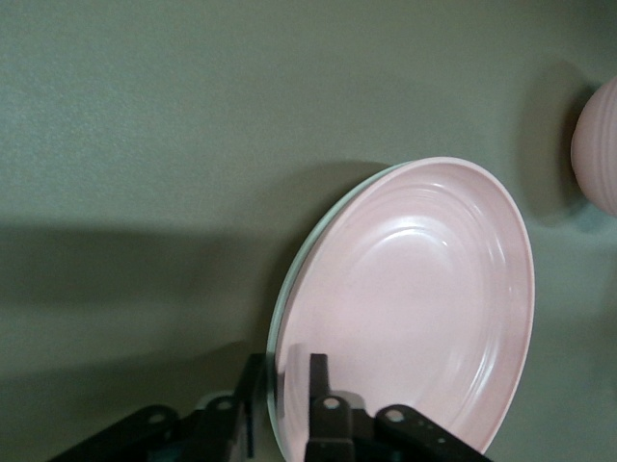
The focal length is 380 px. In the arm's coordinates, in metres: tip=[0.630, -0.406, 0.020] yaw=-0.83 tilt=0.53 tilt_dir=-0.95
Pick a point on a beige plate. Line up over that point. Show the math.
Beige plate: at (280, 318)
Going straight down, the gripper lands at: (281, 369)
Error right in the picture ≈ 0.000 m
Error up in the picture ≈ 0.025 m
Picture right, in the arm's axes = (cos(yaw), sin(yaw)) = (cos(-0.83), sin(-0.83)) = (0.675, -0.738)
Picture up, in the arm's axes = (-sin(yaw), cos(yaw)) = (0.738, 0.675)
Move = error right * picture right + error up * picture up = 0.000 * (0.675, -0.738) + 0.025 * (0.738, 0.675) = (0.018, 0.017) m
New position = tip + move = (0.630, -0.406) + (0.018, 0.017) = (0.648, -0.389) m
Distance to move = sqrt(0.018^2 + 0.017^2) = 0.025 m
Lined up before the move (within 0.02 m)? 0.025 >= 0.02, so no
